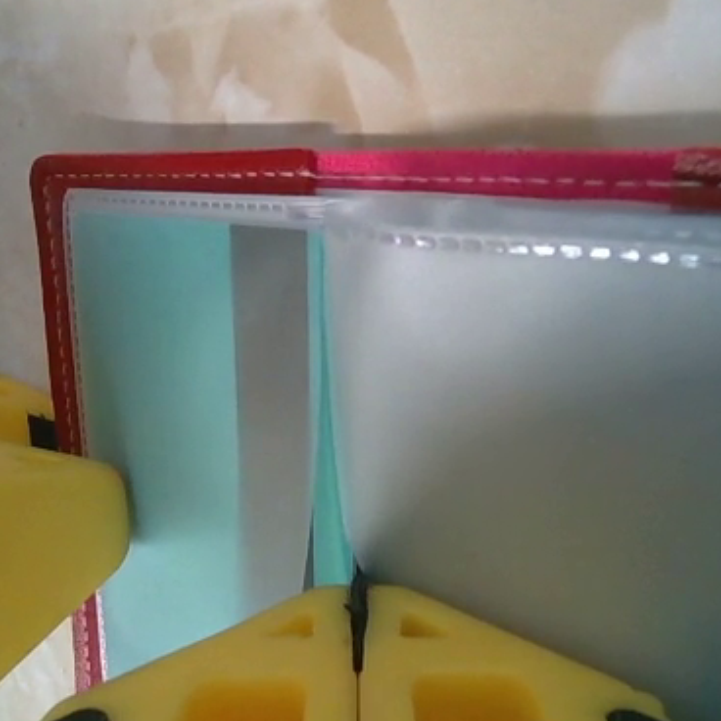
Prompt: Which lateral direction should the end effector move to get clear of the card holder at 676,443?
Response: left

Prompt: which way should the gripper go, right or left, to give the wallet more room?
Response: left

